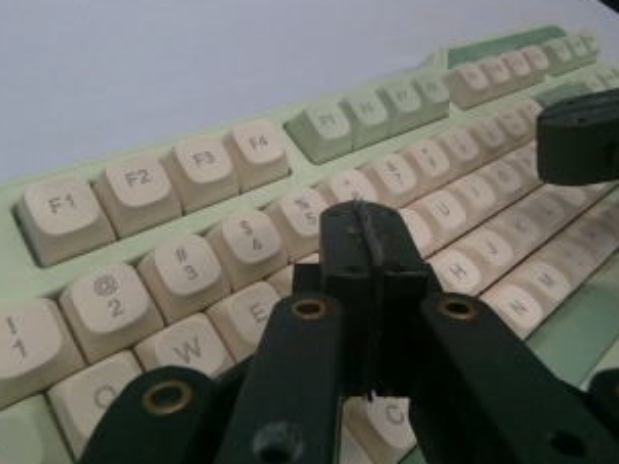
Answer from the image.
Find the distance between the spot at pixel (248, 252) and the camera. (Unit: cm) Leave out the unit. 11.6
Which lies at a shorter distance from the camera: the spot at pixel (115, 344) or the spot at pixel (432, 452)? spot at pixel (432, 452)
Given the spot at pixel (575, 217) and the spot at pixel (462, 58), return the one farther from the camera. spot at pixel (462, 58)
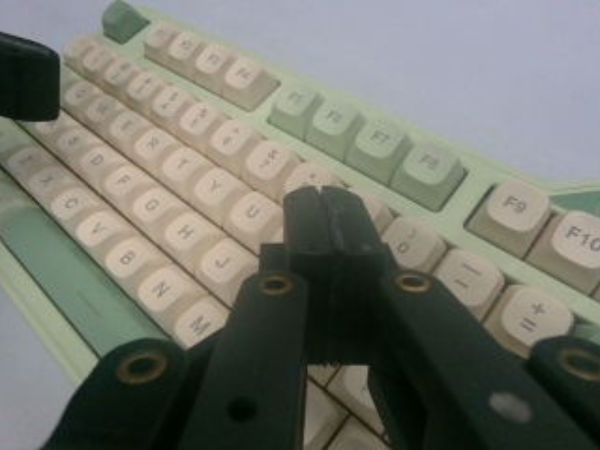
Find the distance between the spot at pixel (190, 124) and the camera. (Unit: cm) Leave out the unit. 16.1
Which lies at a shorter distance from the camera: the spot at pixel (510, 270) or the spot at pixel (233, 330)? spot at pixel (233, 330)
Given the spot at pixel (385, 169) and the spot at pixel (539, 293), return the one farther from the camera. spot at pixel (385, 169)
